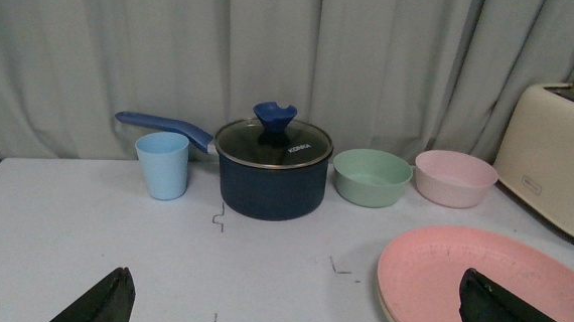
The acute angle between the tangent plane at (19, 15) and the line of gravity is 5 degrees.
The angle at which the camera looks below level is 26 degrees.
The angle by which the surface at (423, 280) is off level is 3 degrees.
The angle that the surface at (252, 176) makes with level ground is 81 degrees.
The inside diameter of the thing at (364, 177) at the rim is 107 mm.
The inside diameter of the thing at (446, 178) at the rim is 109 mm.
